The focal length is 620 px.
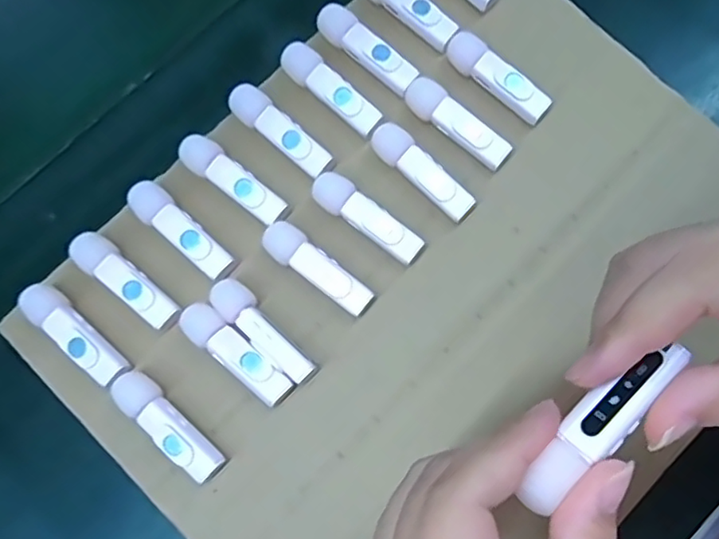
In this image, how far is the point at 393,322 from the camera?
1.053 ft

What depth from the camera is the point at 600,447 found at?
0.546 ft

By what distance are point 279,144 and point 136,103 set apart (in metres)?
0.112

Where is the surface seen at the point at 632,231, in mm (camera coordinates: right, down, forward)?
(146, -21, 318)

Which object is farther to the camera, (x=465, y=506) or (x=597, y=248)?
(x=597, y=248)

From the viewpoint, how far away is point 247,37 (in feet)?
1.273

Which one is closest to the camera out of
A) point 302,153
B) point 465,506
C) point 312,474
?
point 465,506

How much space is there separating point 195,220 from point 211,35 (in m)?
0.138

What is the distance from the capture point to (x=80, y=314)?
333mm

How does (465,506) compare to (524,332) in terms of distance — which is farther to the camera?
(524,332)

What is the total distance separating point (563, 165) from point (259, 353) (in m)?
0.192

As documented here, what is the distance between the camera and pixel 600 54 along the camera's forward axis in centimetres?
34.9

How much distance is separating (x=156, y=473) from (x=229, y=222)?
5.21 inches

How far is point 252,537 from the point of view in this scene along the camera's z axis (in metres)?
0.300

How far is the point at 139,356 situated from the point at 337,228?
0.393 ft

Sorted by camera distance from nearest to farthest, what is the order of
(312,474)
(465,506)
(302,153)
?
(465,506) < (312,474) < (302,153)

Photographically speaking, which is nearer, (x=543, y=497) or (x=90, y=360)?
(x=543, y=497)

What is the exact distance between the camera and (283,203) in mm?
333

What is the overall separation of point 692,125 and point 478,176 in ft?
0.402

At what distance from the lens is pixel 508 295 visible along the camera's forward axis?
320 millimetres

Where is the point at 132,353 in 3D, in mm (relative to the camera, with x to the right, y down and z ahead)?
(-115, 44, 326)

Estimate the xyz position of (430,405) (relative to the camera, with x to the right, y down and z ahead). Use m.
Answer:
(0.036, 0.070, 0.310)

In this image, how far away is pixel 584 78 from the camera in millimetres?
347
